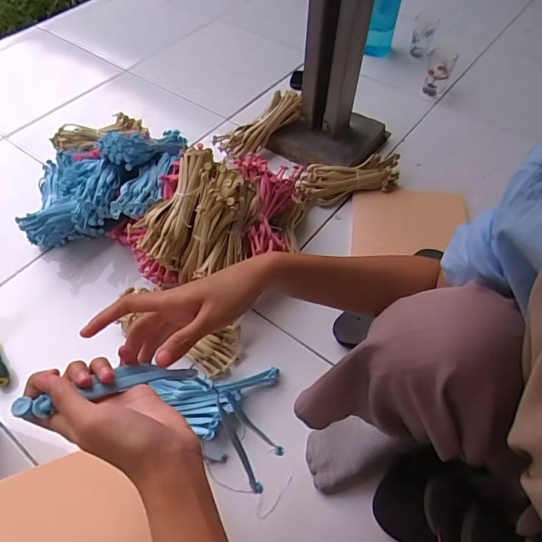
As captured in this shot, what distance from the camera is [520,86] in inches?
39.83

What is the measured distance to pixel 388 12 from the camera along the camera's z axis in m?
1.11

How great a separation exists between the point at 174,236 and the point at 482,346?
50.3 cm

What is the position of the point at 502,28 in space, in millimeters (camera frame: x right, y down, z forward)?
(662, -694, 1196)

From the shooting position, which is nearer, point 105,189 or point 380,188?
point 105,189

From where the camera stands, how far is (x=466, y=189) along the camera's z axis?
885 millimetres

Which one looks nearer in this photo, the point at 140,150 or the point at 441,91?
the point at 140,150

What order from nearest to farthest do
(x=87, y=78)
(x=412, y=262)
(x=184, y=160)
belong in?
1. (x=412, y=262)
2. (x=184, y=160)
3. (x=87, y=78)

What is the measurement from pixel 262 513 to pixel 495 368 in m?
0.43

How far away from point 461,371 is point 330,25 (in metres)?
0.73

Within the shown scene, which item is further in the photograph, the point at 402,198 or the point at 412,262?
the point at 402,198

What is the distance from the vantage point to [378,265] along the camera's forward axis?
39.9 centimetres

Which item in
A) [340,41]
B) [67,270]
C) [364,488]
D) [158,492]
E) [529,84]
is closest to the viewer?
[158,492]

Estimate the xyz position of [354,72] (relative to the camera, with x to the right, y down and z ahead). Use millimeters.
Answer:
(173, -414, 869)

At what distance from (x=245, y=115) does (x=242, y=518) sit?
0.91 meters

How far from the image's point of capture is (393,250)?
0.89 metres

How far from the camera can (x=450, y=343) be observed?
0.28m

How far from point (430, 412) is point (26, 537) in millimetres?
349

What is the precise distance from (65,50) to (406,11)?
111.5 centimetres

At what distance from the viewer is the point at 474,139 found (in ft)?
3.15

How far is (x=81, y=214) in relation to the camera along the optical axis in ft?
2.42

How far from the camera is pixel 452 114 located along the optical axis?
1.02 meters

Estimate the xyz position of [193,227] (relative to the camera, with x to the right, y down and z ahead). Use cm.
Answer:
(-12.4, -7.0, 67.3)
